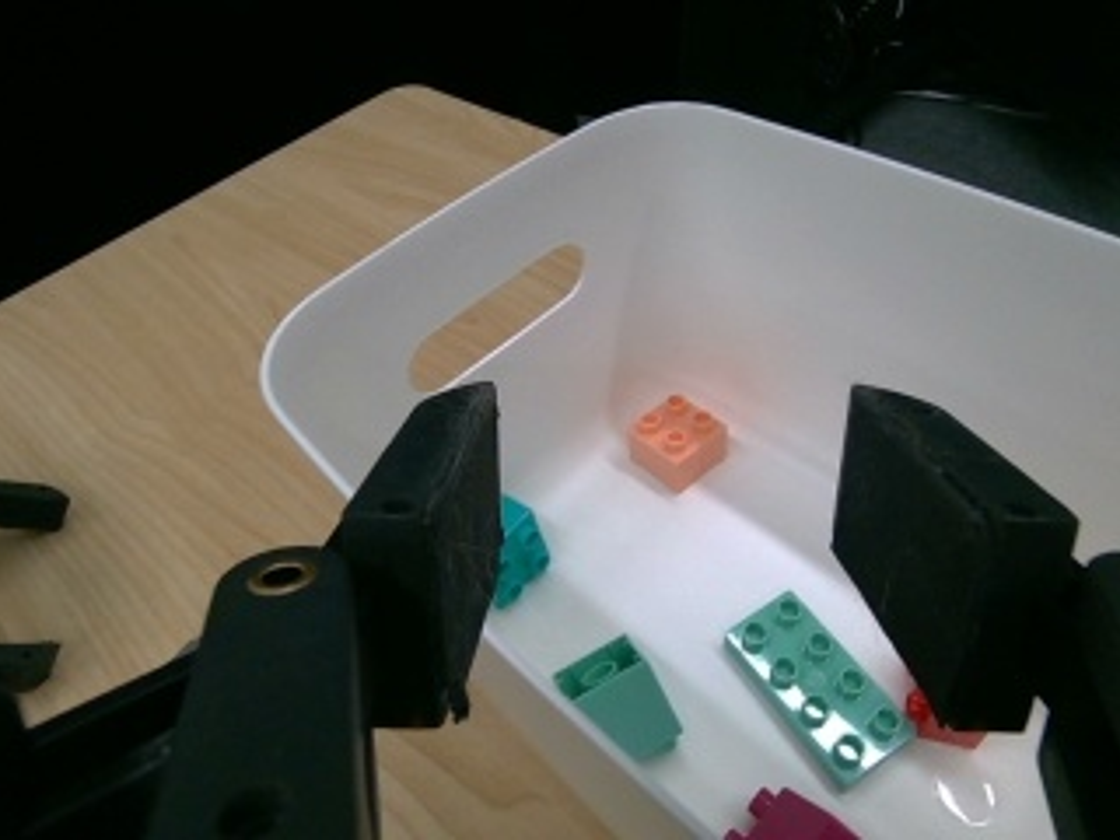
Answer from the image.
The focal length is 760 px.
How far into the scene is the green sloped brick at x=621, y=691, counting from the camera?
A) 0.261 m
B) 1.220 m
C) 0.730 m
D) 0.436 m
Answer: A
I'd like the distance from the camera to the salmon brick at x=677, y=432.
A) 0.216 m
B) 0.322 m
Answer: B
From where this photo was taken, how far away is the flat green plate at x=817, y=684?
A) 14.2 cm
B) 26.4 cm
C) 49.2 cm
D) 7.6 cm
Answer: B
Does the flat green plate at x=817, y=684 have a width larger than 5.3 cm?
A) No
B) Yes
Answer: A
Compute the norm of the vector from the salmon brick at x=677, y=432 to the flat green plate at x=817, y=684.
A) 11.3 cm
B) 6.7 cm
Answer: A
